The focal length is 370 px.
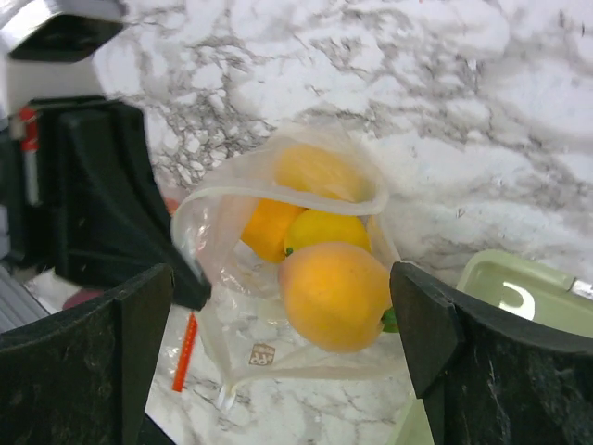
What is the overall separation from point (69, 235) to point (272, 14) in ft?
1.33

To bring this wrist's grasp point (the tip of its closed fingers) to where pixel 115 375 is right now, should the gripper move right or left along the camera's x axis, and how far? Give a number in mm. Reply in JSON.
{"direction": "left", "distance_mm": 43}

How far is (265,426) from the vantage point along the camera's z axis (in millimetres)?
419

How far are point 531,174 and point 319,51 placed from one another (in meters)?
0.27

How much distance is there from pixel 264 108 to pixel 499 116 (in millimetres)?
268

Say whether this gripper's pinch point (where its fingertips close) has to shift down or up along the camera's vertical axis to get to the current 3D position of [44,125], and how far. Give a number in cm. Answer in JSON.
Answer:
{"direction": "up", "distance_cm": 6.4}

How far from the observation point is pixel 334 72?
429 mm

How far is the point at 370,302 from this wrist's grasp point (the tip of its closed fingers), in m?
0.11

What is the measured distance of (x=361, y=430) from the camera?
37.4 cm

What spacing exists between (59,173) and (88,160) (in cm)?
1.9

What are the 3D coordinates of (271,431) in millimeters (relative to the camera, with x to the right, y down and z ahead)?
(-30, 238, 415)

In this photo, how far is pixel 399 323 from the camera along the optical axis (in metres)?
0.14

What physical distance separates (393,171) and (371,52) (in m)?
0.14

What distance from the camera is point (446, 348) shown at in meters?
0.10

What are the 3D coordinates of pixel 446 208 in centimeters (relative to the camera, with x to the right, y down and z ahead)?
(14.7, -1.6, 36.2)

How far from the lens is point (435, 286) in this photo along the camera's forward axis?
11.0cm

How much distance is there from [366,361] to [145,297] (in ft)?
1.01

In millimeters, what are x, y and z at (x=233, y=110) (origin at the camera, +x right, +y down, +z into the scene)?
(-87, -151, 485)

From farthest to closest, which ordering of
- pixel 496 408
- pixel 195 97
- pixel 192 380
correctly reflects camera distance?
pixel 195 97
pixel 192 380
pixel 496 408

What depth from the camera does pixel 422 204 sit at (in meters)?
0.37

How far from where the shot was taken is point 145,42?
1.875 ft

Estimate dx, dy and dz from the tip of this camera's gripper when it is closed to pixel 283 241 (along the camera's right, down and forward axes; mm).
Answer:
(-8, -2, 199)

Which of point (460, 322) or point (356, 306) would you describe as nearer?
point (460, 322)

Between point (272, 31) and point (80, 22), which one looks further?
point (272, 31)

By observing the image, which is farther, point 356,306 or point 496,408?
point 356,306

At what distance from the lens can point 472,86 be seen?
1.194ft

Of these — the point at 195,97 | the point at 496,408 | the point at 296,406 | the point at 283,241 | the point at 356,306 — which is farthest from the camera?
the point at 195,97
